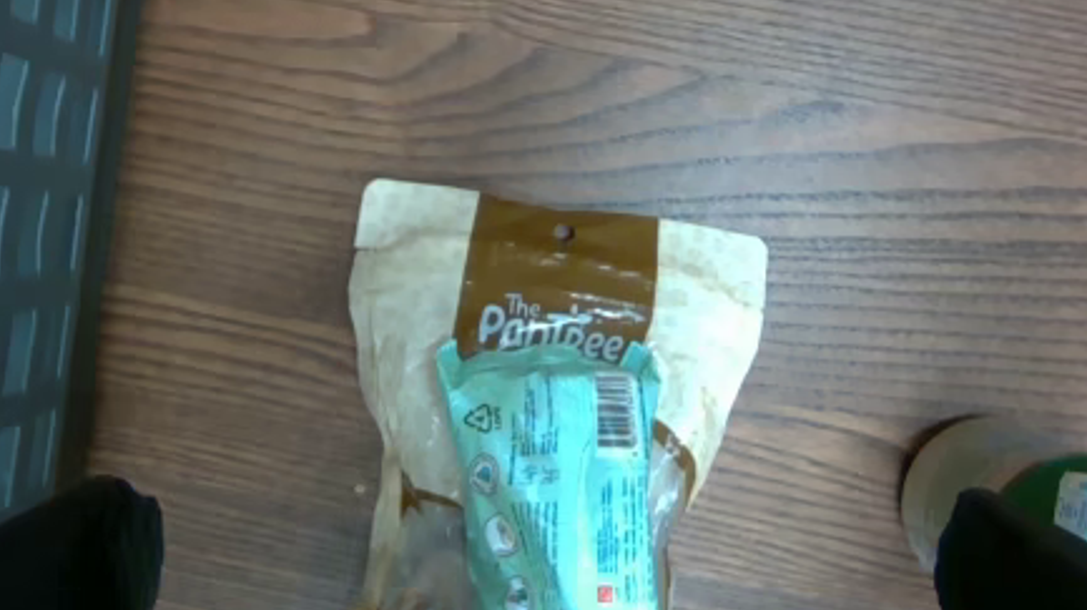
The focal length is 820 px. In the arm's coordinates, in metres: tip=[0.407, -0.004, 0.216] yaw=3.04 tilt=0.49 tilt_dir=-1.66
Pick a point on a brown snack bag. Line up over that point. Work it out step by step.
Brown snack bag: pixel (490, 272)
Going straight down, the gripper lands at: (539, 358)
Offset right in the image ≈ -0.017 m
Offset up in the image ≈ 0.028 m
Image right, in the arm's axes = (cos(yaw), sin(yaw)) = (cos(3.04), sin(3.04)) = (-0.995, 0.101)
Image up, in the arm's axes = (-sin(yaw), cos(yaw)) = (-0.101, -0.995)
Move = offset right × image right + offset up × image up = -0.017 × (-0.995, 0.101) + 0.028 × (-0.101, -0.995) = (0.014, -0.030) m
New position = tip + move = (0.407, -0.004) + (0.014, -0.030) = (0.421, -0.034) m
Length of the move = √(0.014² + (-0.030)²) = 0.033 m
Lined up to begin with (within 0.02 m)? 0.033 ≥ 0.02, so no
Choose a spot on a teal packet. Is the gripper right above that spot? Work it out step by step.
Teal packet: pixel (551, 410)
Going straight down, the gripper lands at: (539, 358)
Offset right in the image ≈ 0.004 m
Offset up in the image ≈ -0.017 m
Image right, in the arm's axes = (cos(yaw), sin(yaw)) = (cos(3.04), sin(3.04)) = (-0.995, 0.101)
Image up, in the arm's axes = (-sin(yaw), cos(yaw)) = (-0.101, -0.995)
Move = offset right × image right + offset up × image up = 0.004 × (-0.995, 0.101) + (-0.017) × (-0.101, -0.995) = (-0.002, 0.017) m
New position = tip + move = (0.407, -0.004) + (-0.002, 0.017) = (0.405, 0.013) m
Length of the move = √((-0.002)² + 0.017²) = 0.017 m
Lined up (within 0.02 m)? 0.017 < 0.02, so yes
